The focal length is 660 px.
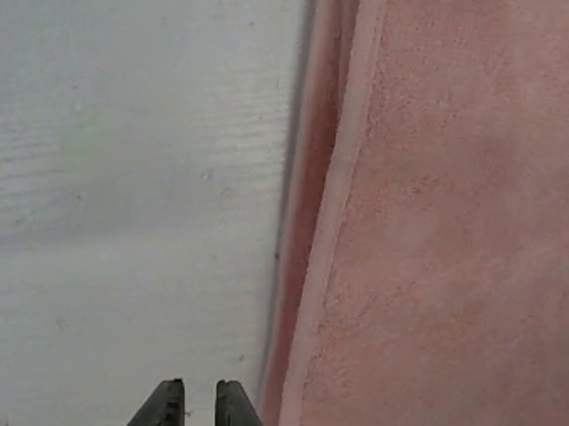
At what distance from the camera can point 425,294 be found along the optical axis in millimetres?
229

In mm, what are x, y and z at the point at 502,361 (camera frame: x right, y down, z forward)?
(82, 56, 248)

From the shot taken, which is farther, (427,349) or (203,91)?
(427,349)

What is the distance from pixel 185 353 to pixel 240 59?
0.10 m

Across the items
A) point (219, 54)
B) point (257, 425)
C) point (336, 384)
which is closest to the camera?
point (257, 425)

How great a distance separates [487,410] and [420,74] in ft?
0.45

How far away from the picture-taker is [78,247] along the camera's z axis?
7.73 inches

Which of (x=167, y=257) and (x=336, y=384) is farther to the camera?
(x=336, y=384)

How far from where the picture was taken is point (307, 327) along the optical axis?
0.22 metres

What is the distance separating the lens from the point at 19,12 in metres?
0.17

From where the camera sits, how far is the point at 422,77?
7.83 inches

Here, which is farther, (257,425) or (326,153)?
(326,153)

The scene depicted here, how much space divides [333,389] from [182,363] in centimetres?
5.7

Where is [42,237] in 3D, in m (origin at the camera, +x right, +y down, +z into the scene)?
(-0.073, 0.007, 0.193)

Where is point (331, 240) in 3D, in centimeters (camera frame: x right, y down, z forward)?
(1.5, 0.9, 21.3)

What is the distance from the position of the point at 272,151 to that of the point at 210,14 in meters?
0.04

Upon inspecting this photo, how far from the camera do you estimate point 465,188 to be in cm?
21.6

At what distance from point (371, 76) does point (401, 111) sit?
0.048 ft

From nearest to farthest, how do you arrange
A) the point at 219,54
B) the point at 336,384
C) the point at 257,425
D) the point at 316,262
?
the point at 257,425 < the point at 219,54 < the point at 316,262 < the point at 336,384

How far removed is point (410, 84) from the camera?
7.83 inches

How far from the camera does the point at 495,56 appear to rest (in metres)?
0.20

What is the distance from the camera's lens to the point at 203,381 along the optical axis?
8.86 inches

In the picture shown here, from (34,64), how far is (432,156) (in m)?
0.12
